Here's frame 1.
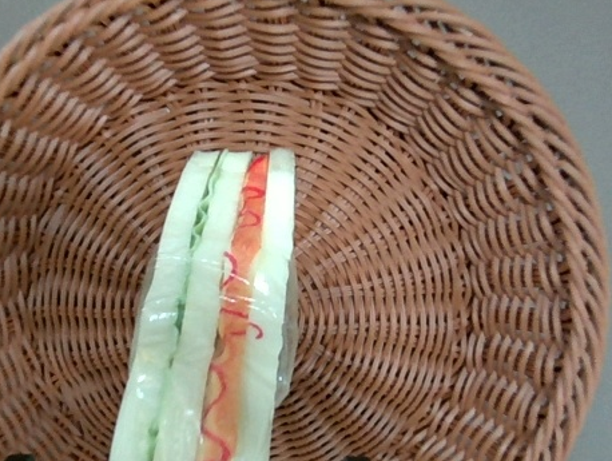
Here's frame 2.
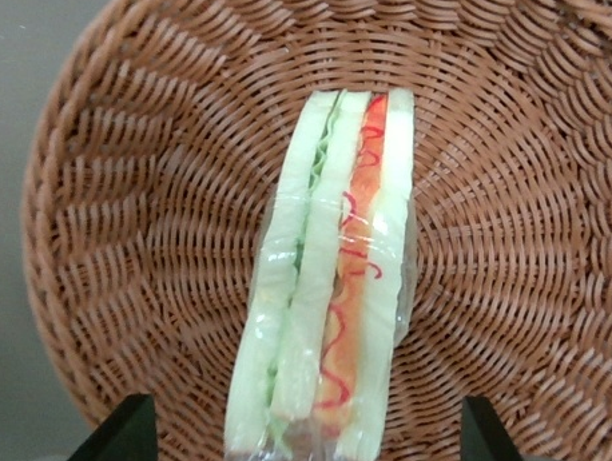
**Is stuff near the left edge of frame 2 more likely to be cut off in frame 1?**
Yes

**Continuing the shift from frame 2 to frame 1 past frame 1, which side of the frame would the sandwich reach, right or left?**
Left

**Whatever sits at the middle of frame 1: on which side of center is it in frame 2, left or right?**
Right

